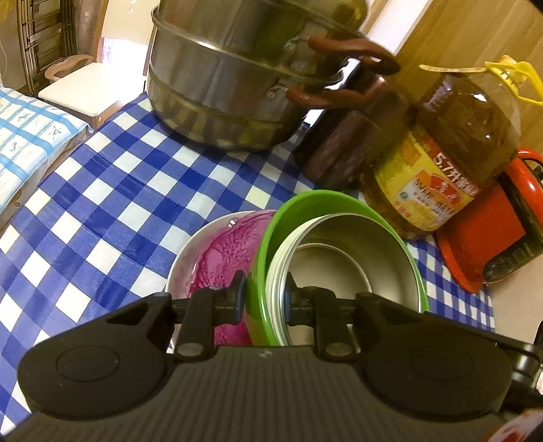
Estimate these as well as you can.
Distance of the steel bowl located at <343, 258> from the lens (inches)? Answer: 7.4 in.
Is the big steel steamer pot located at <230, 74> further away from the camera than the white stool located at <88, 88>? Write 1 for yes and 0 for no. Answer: 0
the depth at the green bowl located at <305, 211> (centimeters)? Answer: 16.8 cm.
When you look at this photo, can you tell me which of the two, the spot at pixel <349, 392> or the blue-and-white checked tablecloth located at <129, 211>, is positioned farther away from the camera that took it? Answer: The blue-and-white checked tablecloth located at <129, 211>.
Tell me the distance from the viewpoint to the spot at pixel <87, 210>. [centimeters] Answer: 22.2 cm.
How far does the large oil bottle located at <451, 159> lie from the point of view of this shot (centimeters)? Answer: 26.1 cm.
